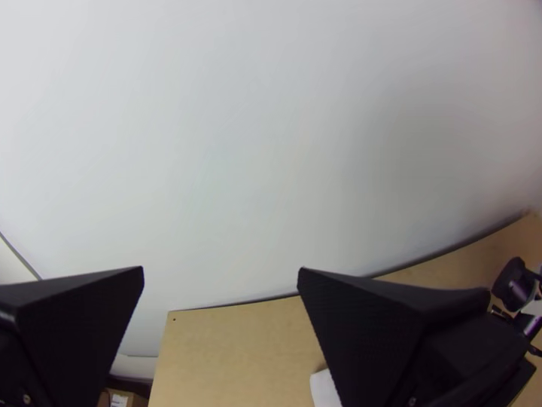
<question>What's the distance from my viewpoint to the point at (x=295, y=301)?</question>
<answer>56.3 cm</answer>
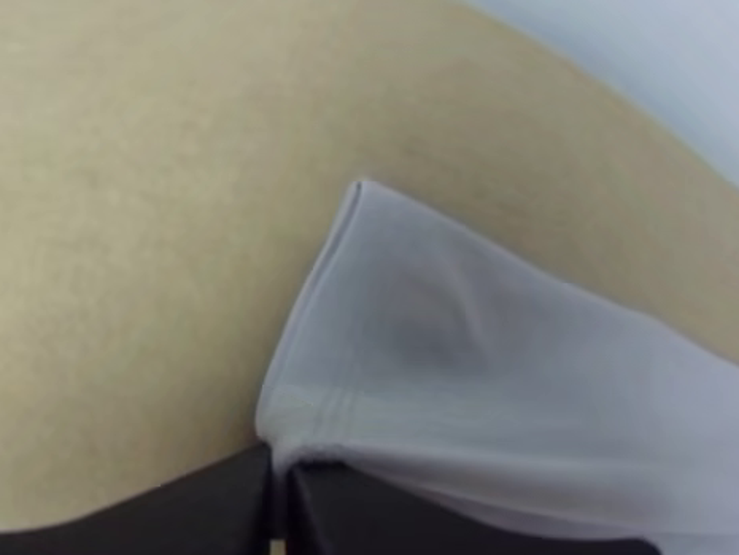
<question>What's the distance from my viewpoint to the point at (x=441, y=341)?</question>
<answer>16.2 cm</answer>
